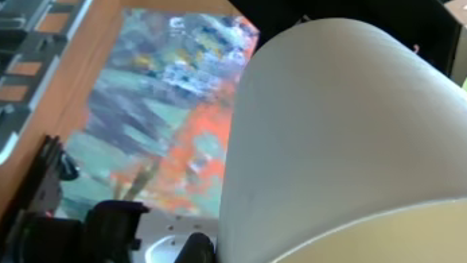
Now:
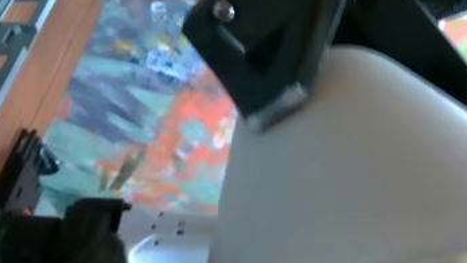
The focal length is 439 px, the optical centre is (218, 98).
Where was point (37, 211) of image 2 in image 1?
[57, 214]
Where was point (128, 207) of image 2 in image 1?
[147, 209]
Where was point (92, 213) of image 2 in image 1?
[112, 215]
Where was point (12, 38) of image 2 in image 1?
[45, 47]
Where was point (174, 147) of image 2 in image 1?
[187, 160]
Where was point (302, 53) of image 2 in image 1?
moved
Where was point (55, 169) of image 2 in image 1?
[75, 175]
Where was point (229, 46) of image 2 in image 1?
moved
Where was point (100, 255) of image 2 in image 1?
on the gripper
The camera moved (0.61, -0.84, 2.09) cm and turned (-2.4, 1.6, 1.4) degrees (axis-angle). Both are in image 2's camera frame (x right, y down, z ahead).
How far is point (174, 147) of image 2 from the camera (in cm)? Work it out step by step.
In image 1: (187, 160)
Lens distortion: small
With the camera's turn undone = (187, 160) rotated by (2.4, -1.6, -1.4) degrees = (176, 142)
Parallax in y = 142 - 147 = -5 px, too small to triangulate
Depth by eye ≈ 121.3 cm
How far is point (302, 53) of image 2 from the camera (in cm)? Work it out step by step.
In image 1: it moved, so can't triangulate
Depth by eye ≈ 10.7 cm
